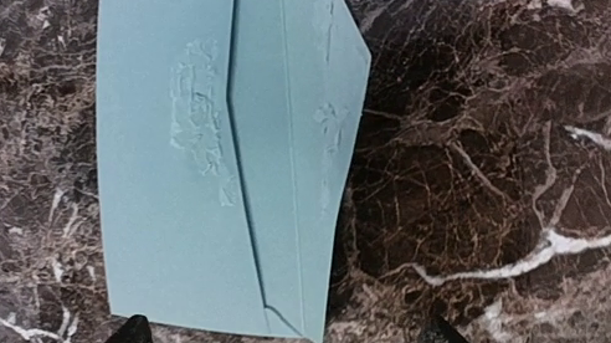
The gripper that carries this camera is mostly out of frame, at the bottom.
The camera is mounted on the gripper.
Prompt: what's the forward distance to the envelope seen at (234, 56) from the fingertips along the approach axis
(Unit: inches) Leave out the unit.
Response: 5

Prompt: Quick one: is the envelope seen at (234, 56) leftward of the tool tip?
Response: yes

